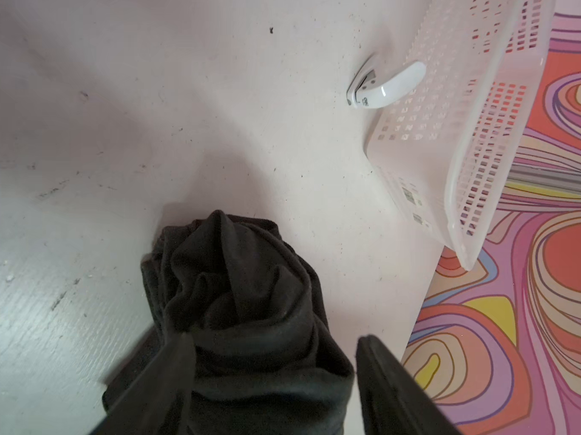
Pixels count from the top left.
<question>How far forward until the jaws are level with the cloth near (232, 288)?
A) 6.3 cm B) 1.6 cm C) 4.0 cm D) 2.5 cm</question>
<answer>C) 4.0 cm</answer>
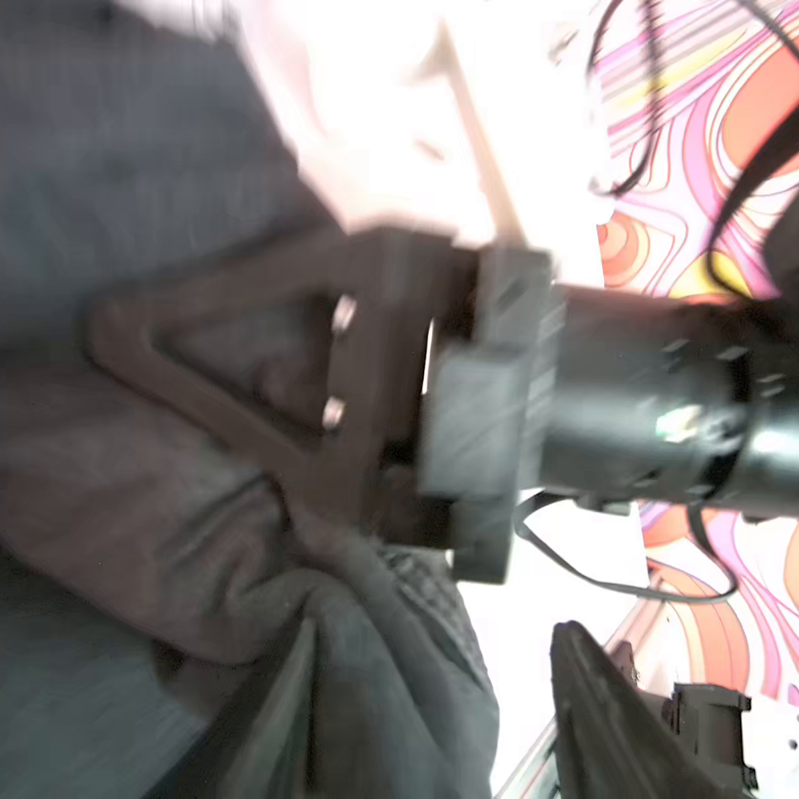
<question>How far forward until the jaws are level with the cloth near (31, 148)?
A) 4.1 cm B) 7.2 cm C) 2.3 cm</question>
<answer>A) 4.1 cm</answer>
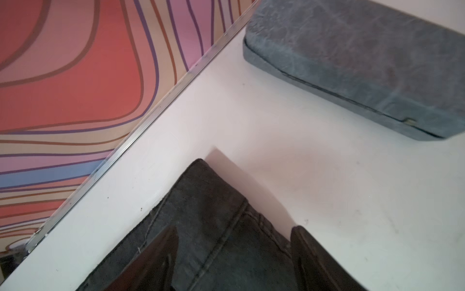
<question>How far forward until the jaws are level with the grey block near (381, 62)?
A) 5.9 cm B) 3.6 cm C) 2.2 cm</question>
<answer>A) 5.9 cm</answer>
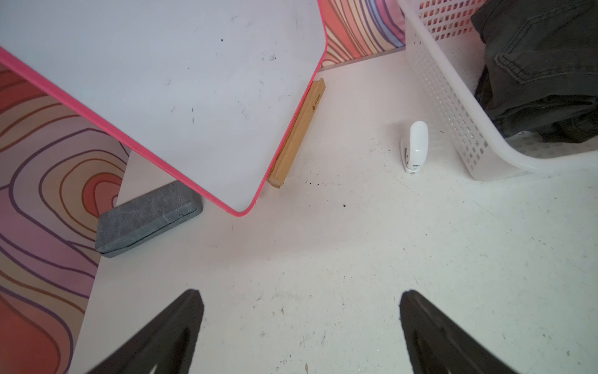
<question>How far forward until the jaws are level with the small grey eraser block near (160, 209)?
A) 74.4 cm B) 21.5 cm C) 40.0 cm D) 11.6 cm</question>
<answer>B) 21.5 cm</answer>
